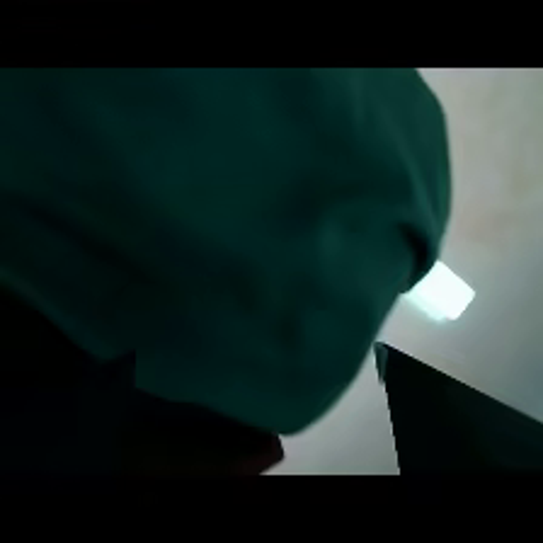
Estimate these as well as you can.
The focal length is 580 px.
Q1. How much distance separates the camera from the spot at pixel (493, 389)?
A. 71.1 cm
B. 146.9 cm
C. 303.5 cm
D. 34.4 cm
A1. D

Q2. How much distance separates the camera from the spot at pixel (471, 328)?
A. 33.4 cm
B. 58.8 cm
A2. A

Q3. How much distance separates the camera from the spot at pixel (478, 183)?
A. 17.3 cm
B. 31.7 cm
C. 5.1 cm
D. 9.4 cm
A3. B

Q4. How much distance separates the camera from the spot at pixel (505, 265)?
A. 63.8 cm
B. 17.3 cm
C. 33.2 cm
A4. C

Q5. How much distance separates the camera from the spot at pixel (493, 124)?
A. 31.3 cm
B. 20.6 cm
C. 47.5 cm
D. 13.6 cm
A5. A

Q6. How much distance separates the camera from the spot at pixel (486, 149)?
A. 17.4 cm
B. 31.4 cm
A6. B

